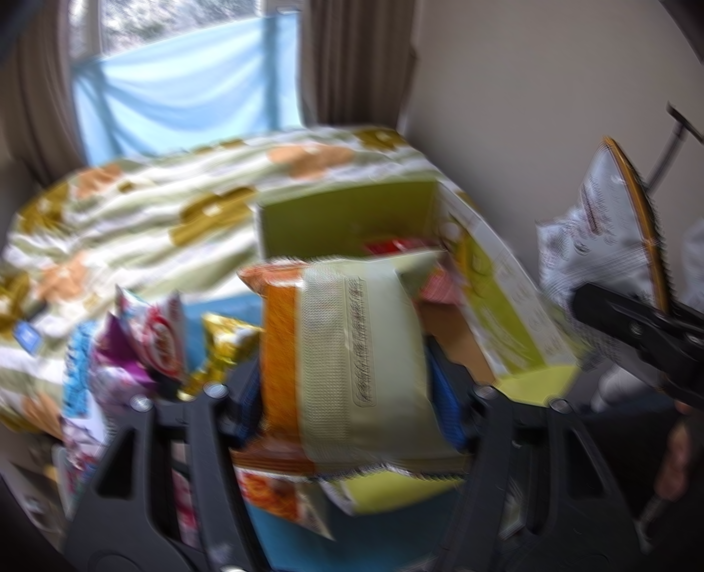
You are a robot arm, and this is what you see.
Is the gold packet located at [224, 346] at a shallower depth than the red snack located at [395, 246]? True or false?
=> true
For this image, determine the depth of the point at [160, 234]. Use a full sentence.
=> In camera coordinates, the point at [160, 234] has a depth of 64.4 cm.
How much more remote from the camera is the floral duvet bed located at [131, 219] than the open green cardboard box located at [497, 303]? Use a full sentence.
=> With the open green cardboard box located at [497, 303] set to zero depth, the floral duvet bed located at [131, 219] sits at 37.0 cm.
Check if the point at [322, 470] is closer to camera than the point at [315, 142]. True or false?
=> true
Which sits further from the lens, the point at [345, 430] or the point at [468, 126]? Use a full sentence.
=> In terms of distance to the camera, between the point at [468, 126] and the point at [345, 430] the larger belongs to the point at [468, 126].
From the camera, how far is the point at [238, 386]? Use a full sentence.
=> The camera is separated from the point at [238, 386] by 7.7 cm.
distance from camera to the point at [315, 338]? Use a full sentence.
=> The point at [315, 338] lies at roughly 9.0 cm from the camera.
